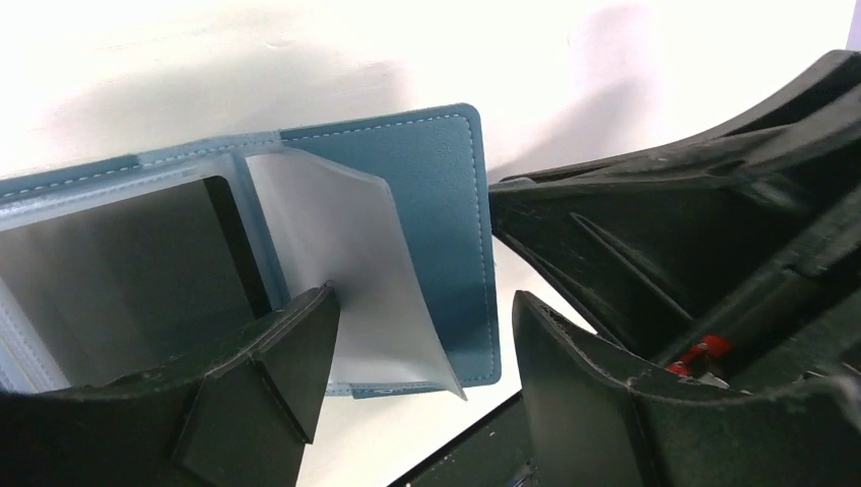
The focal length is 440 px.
Fingertips to the thin dark credit card near column 122, row 275: how far?
A) 5.5 cm
B) 3.4 cm
C) 8.9 cm
D) 14.6 cm
Answer:
C
